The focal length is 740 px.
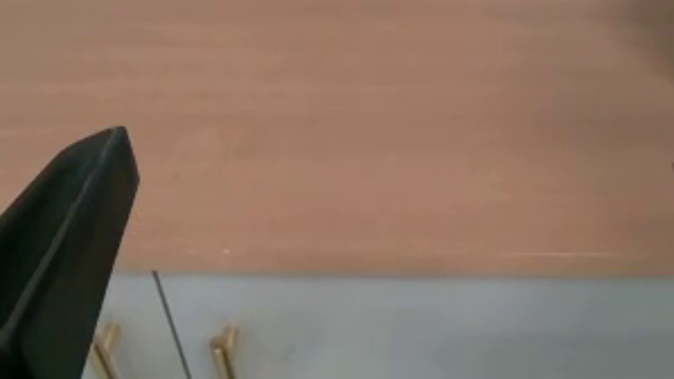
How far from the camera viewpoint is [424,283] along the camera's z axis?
43.0 centimetres

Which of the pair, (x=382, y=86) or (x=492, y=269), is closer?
(x=492, y=269)

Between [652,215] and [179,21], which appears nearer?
[652,215]

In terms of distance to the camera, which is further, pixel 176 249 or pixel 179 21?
pixel 179 21

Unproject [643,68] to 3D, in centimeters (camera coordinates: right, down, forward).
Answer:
(22.8, -8.9, 53.7)

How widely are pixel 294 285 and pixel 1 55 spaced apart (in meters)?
0.314

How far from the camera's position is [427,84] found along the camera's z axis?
529mm

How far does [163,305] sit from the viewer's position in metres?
0.459

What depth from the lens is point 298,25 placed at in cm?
59.1

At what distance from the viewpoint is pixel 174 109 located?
51.4cm

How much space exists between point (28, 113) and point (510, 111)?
0.335 m

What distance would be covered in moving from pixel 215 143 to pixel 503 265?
202 millimetres

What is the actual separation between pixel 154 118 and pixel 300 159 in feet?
0.369

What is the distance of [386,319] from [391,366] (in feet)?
0.205

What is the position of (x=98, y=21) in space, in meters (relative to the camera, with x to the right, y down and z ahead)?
(-0.195, -0.138, 0.605)

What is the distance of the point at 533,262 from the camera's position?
0.409 m

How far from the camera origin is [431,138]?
48.3 centimetres

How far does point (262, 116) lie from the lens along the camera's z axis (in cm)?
50.6

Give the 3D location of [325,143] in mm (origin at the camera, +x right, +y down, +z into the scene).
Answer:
(-7, -30, 482)

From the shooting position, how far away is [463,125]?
0.492 metres

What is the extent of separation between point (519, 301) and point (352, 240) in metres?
0.111
